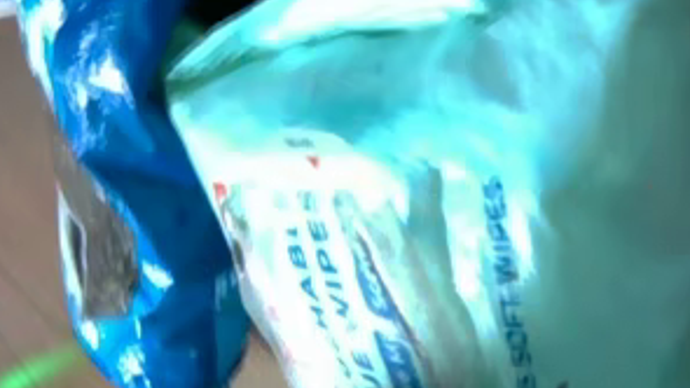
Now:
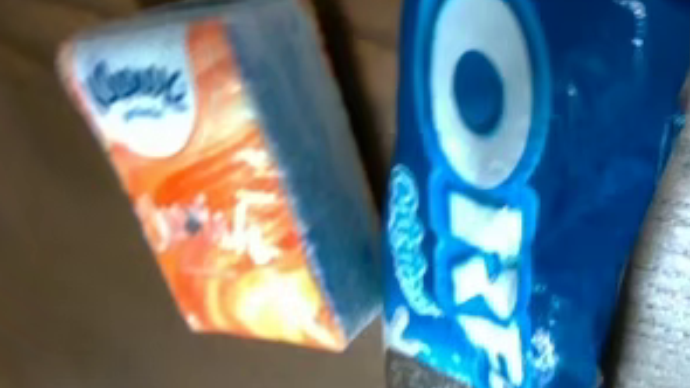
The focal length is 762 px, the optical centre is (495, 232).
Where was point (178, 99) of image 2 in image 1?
out of view
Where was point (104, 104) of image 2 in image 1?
out of view
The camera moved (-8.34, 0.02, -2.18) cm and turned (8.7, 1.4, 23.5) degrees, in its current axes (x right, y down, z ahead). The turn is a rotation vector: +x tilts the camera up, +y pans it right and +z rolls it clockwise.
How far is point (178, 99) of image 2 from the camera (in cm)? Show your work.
Match in image 1: out of view, so can't triangulate
Depth by eye ~ 14.2 cm
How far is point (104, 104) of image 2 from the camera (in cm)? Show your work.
Match in image 1: out of view, so can't triangulate
Depth by eye ~ 15.1 cm
